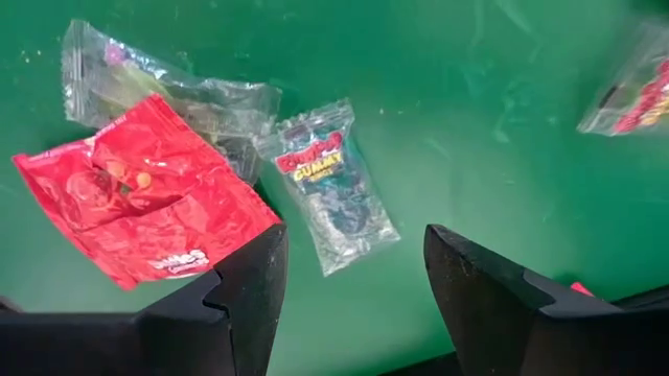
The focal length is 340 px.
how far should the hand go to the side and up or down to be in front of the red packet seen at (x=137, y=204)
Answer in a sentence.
Correction is 0.086 metres left and 0.003 metres up.

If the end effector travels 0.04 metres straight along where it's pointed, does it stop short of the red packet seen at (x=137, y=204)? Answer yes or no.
no

